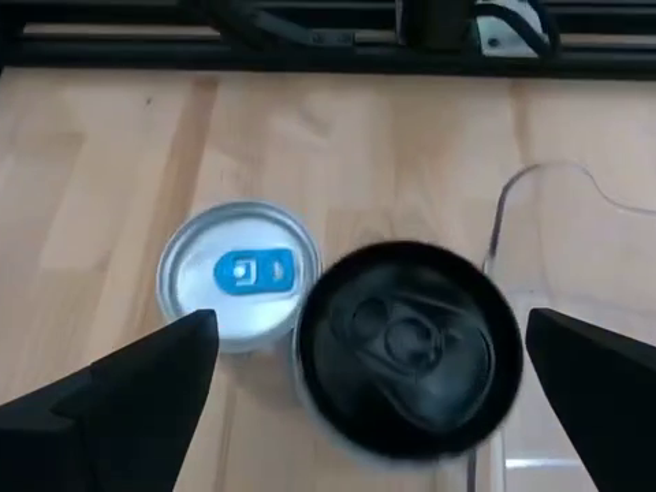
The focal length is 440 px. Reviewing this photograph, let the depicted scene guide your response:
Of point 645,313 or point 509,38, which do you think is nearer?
point 645,313

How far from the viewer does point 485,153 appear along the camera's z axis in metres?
0.329

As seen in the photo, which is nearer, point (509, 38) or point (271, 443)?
point (271, 443)

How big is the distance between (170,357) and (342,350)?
1.66 inches

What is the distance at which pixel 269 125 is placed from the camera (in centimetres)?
34.4

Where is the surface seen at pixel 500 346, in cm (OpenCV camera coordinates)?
(4.3, 2.5, 10.8)

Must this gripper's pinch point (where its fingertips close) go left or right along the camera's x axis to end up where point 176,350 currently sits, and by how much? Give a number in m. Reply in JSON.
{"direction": "left", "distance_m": 0.040}

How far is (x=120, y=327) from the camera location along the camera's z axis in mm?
270

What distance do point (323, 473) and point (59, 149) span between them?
297 millimetres

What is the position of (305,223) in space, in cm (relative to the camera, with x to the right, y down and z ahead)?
(-1.5, -1.5, 30.3)

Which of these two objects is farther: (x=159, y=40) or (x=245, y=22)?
(x=159, y=40)

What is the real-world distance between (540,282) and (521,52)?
7.49 inches

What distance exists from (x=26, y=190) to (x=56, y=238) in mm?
52

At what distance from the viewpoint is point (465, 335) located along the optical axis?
0.360ft

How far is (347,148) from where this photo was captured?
1.091 ft

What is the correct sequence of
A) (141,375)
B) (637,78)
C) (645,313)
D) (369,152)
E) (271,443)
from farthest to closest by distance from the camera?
1. (637,78)
2. (369,152)
3. (645,313)
4. (271,443)
5. (141,375)

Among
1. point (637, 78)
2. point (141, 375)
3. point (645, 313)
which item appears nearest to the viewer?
point (141, 375)

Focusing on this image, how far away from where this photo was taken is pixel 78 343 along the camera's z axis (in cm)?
26.6

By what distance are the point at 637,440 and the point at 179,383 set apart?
82 millimetres

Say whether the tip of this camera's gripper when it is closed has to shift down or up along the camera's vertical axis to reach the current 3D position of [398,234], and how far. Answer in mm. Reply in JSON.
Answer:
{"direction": "up", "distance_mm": 27}

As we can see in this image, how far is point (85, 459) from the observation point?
59 millimetres

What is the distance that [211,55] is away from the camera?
1.199ft

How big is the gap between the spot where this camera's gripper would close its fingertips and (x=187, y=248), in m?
0.072

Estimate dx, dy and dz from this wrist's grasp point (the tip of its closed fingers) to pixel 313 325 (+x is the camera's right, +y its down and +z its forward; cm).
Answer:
(-1.5, 0.1, 0.2)

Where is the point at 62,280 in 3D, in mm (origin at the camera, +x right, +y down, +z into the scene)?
(-171, 23, 285)

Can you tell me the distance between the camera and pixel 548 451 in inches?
9.27

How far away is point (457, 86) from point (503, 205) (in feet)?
0.384
